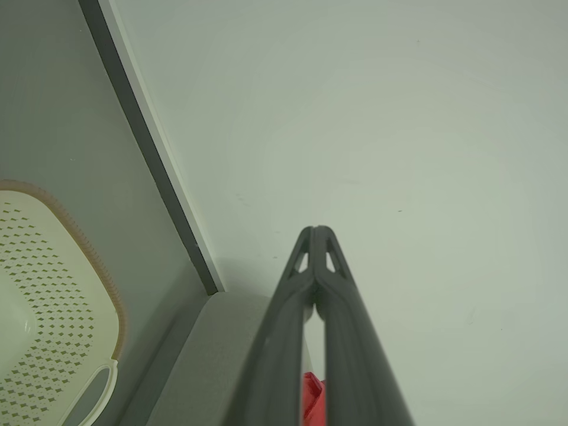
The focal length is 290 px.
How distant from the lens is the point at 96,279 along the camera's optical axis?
1.361 feet

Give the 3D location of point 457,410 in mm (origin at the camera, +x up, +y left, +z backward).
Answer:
(-706, -617, -901)

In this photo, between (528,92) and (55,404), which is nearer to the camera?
(55,404)

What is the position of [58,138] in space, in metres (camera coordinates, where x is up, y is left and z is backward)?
(0.127, 0.382, -0.522)

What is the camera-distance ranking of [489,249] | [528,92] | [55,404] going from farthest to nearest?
[489,249] > [528,92] > [55,404]

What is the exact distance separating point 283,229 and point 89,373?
18.41 inches

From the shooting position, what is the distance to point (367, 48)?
51.2 centimetres

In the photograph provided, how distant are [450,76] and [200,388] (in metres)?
0.79

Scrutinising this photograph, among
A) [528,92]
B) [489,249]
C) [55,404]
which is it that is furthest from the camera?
[489,249]

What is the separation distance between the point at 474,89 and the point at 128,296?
0.82 metres

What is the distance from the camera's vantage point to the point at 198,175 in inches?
27.56

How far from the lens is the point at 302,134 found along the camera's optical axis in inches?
24.07

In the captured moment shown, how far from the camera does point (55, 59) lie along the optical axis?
0.52 m

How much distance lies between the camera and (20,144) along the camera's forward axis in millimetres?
460

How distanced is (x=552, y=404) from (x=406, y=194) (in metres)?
0.85

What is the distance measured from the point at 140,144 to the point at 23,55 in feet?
0.81

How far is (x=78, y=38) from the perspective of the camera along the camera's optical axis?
0.56 metres

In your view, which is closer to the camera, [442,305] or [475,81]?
[475,81]

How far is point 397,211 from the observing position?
66.0 centimetres

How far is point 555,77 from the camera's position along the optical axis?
462mm

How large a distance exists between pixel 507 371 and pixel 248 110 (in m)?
1.05

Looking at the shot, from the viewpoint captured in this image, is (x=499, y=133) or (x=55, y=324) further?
(x=499, y=133)

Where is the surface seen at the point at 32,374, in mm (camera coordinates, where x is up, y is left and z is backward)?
(-239, 372, -430)
